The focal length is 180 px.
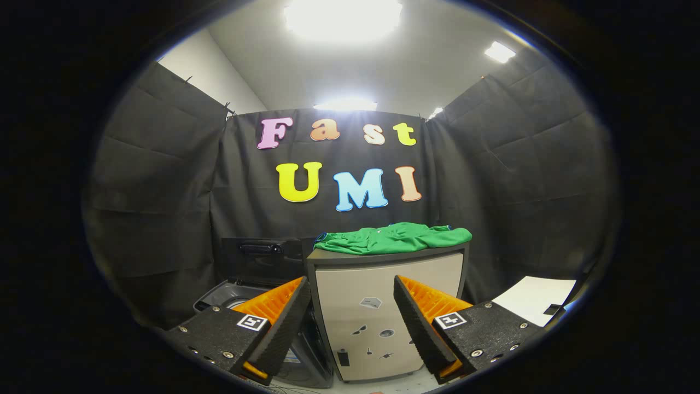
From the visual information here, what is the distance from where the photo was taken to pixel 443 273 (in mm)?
379

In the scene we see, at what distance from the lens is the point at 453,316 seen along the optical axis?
67mm

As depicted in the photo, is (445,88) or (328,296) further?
(445,88)

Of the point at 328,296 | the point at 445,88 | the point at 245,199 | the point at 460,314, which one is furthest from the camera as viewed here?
the point at 445,88

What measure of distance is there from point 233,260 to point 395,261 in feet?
2.051

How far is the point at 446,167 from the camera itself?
3.913 ft

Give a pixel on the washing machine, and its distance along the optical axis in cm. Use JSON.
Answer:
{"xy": [240, 295], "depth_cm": 51.3}

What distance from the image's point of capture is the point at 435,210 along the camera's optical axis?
1244mm

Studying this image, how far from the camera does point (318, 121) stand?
128.8 cm

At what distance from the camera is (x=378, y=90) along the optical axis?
7.162 feet

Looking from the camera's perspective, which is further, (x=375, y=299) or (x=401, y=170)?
(x=401, y=170)

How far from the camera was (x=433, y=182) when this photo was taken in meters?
1.273

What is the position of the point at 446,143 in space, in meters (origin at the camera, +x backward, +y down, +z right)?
(-1.203, -0.551, 0.718)

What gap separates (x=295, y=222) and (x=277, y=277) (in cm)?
57.8

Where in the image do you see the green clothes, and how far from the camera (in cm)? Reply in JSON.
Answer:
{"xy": [392, 238], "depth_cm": 45.5}

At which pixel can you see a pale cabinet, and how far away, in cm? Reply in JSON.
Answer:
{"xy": [383, 306], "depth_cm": 37.5}

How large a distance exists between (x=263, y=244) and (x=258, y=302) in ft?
1.882

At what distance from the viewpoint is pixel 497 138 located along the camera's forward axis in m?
0.749

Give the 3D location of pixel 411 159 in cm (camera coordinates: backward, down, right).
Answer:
(-132.2, -40.4, 44.4)

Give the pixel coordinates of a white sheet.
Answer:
(533, 298)

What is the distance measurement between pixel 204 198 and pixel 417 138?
5.624 feet
